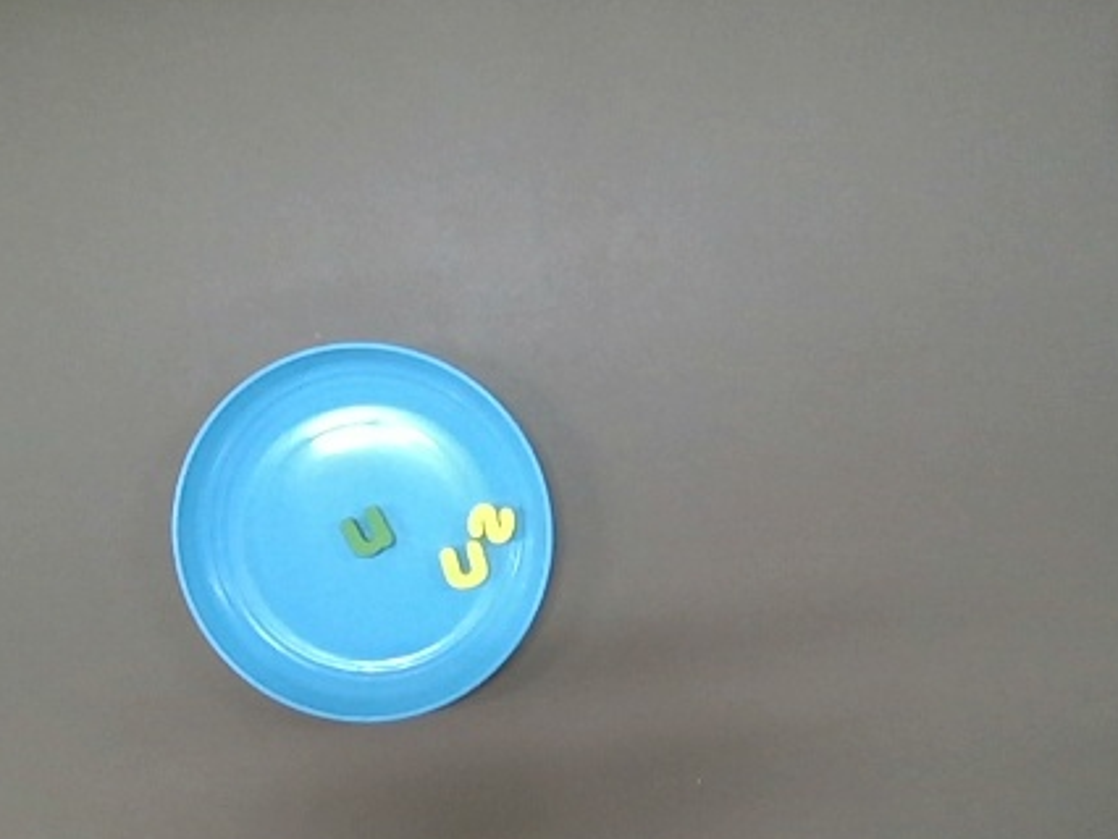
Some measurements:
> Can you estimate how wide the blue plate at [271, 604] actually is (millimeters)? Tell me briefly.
The blue plate at [271, 604] is approximately 200 mm in width.
